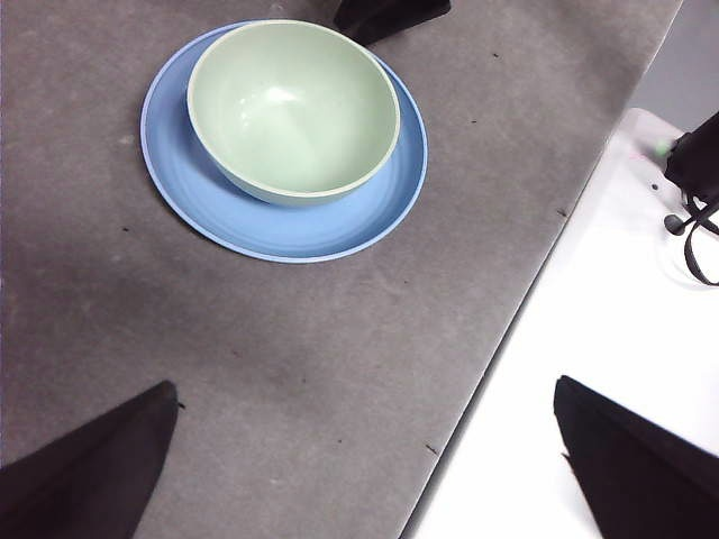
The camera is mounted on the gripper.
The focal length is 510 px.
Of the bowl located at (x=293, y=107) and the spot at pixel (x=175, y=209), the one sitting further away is the bowl located at (x=293, y=107).
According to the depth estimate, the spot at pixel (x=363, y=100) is 0.377 m from the camera.
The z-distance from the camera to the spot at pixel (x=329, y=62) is 0.376 m.
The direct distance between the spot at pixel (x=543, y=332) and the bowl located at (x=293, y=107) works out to 0.252 m.
